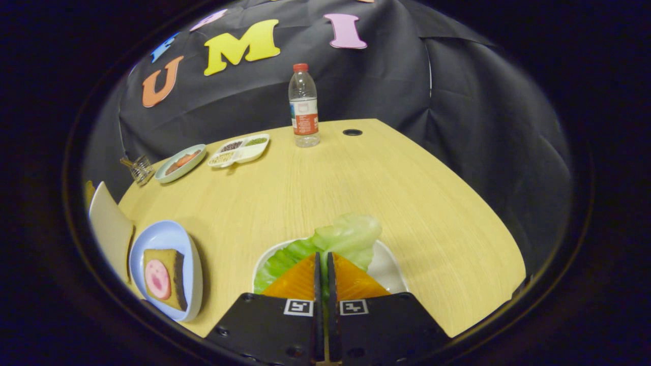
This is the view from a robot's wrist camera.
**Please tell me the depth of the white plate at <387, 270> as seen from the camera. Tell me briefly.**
The white plate at <387, 270> has a depth from the camera of 0.139 m.

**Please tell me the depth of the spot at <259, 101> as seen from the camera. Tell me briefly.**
The spot at <259, 101> has a depth from the camera of 0.546 m.

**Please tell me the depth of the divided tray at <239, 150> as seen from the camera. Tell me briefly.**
The divided tray at <239, 150> has a depth from the camera of 0.372 m.

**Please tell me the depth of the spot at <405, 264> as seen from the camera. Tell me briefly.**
The spot at <405, 264> has a depth from the camera of 0.146 m.

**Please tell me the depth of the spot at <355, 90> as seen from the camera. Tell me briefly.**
The spot at <355, 90> has a depth from the camera of 0.603 m.

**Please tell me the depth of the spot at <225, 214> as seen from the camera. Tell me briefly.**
The spot at <225, 214> has a depth from the camera of 0.216 m.

